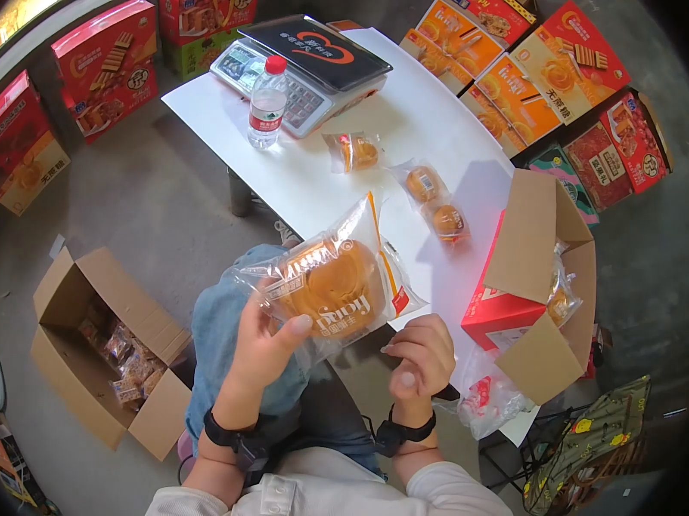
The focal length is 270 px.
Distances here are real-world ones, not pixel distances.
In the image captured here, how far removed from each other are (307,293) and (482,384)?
45.5 centimetres

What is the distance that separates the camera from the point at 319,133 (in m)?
0.538

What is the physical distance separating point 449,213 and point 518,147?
0.902 m

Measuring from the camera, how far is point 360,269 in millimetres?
179

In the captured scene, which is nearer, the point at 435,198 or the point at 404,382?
the point at 404,382

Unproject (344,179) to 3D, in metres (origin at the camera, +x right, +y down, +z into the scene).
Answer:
(0.001, -0.160, 0.525)

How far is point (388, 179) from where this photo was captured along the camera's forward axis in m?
0.567

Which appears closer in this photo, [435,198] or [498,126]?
[435,198]

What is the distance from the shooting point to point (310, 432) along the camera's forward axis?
352 mm

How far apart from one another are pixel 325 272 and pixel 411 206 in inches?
17.53

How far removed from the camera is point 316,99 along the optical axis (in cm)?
47.4

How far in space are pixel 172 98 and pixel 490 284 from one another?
781 mm

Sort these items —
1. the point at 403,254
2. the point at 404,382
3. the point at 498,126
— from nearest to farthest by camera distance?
the point at 404,382
the point at 403,254
the point at 498,126

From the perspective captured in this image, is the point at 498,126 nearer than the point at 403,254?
No

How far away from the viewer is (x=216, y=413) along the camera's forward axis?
0.229m

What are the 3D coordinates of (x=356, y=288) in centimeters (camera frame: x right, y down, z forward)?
(0.8, 2.1, 18.1)

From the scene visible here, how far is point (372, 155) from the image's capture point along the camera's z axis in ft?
1.683

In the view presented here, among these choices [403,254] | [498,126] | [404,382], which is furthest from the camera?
[498,126]

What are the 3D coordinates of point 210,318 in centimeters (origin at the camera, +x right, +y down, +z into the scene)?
(-17.0, 7.9, 30.1)

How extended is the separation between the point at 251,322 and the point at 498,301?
19.20 inches

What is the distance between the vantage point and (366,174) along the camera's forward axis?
54.6 centimetres

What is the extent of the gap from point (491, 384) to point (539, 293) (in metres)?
0.208

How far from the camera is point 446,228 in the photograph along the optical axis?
0.555m
